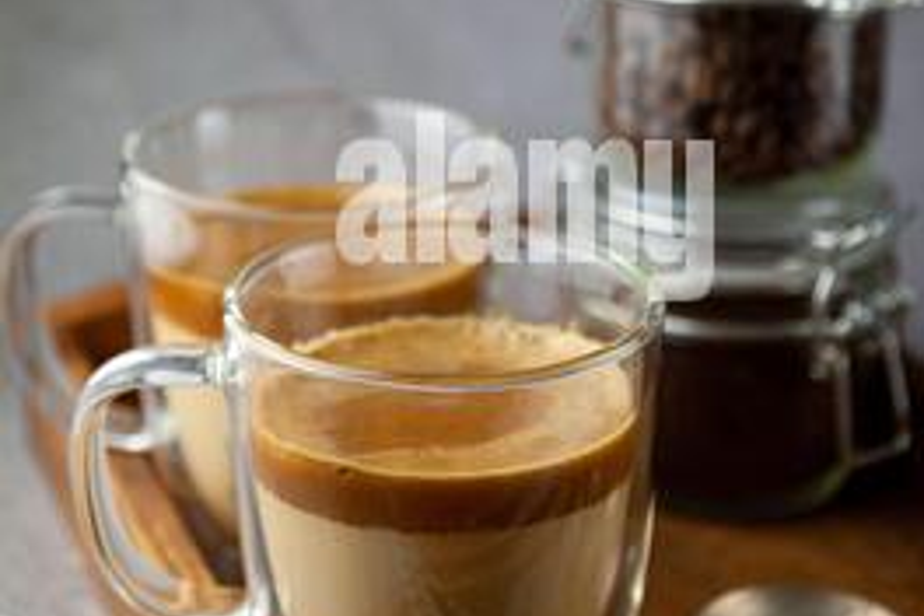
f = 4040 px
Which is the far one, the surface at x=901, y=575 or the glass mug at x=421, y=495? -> Of the two, the surface at x=901, y=575 and the glass mug at x=421, y=495, the farther is the surface at x=901, y=575.
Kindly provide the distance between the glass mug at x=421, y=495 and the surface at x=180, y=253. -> A straight line from the glass mug at x=421, y=495 to the surface at x=180, y=253 would be 145 millimeters long.
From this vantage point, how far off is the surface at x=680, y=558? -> Relative to the camera, the surface at x=680, y=558 sits at a depth of 971 millimeters.
